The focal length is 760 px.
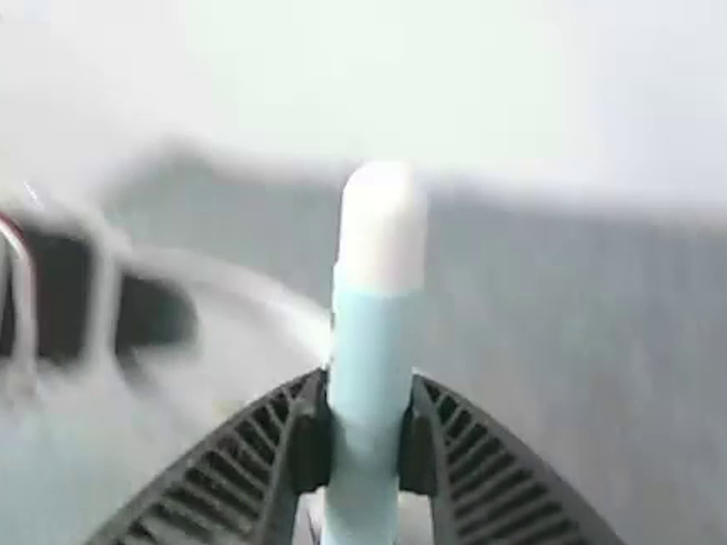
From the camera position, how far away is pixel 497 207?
2.110ft

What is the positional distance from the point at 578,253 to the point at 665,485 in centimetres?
20.5

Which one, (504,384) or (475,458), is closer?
(475,458)

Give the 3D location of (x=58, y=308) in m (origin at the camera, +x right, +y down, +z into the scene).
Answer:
(-0.074, 0.009, 0.192)

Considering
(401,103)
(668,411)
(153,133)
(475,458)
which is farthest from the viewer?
(153,133)

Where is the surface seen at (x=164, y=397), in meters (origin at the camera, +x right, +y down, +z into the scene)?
(-0.143, 0.090, 0.563)

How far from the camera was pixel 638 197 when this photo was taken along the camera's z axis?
1.906 feet

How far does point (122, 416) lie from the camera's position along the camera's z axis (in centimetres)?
55.9

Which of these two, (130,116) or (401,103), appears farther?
(130,116)

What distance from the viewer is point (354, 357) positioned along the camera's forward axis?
0.393 ft

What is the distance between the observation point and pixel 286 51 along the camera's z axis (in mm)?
670

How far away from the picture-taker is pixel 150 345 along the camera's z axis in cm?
21.4

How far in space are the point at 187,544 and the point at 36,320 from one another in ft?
0.384

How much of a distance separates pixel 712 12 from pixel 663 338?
0.209m

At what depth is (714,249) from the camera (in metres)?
0.525

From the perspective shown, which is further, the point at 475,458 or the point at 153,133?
the point at 153,133

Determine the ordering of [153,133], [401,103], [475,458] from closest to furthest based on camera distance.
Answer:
[475,458], [401,103], [153,133]

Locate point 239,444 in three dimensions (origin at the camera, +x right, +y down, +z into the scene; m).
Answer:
(-0.017, 0.024, 0.109)

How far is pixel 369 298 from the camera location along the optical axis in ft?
0.377

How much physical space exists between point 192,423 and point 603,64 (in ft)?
1.237

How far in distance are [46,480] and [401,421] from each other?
1.556ft

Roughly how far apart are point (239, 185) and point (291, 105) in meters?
0.138

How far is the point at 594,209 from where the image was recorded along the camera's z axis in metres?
0.606
